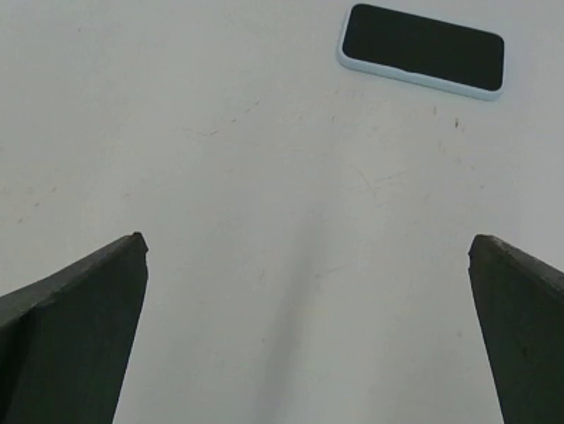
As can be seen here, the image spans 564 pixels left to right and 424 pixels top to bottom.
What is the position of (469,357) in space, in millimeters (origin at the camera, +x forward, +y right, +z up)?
(380, 128, -99)

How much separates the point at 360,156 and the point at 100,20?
0.860 ft

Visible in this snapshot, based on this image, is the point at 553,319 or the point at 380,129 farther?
the point at 380,129

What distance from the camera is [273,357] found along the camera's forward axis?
14.81 inches

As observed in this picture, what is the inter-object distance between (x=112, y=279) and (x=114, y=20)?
427mm

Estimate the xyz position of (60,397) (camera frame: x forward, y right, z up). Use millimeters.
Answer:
(104, -40, -33)

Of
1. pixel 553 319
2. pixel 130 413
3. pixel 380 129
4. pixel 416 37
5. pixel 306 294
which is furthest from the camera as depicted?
pixel 416 37

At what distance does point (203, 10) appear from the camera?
1.657 ft

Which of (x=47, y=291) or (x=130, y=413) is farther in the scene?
(x=130, y=413)

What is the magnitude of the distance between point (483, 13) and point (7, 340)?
1.756 ft

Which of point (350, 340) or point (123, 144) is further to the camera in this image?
point (123, 144)

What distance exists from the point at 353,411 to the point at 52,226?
24.7cm

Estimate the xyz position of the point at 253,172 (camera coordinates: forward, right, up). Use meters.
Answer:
(0.436, -0.022, 0.031)

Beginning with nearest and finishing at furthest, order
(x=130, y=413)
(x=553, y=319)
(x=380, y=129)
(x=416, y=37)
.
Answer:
(x=553, y=319) < (x=130, y=413) < (x=380, y=129) < (x=416, y=37)

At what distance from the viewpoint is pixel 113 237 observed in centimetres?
40.8

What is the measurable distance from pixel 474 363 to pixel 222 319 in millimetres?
175

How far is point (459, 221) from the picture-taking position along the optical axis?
16.70 inches

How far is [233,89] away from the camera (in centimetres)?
46.9

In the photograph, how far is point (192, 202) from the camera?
42.3cm

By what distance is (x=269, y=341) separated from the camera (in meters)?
0.380

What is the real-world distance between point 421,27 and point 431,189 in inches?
6.39

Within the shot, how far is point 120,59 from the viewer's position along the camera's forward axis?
47.8cm

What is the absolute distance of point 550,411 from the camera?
0.100 meters
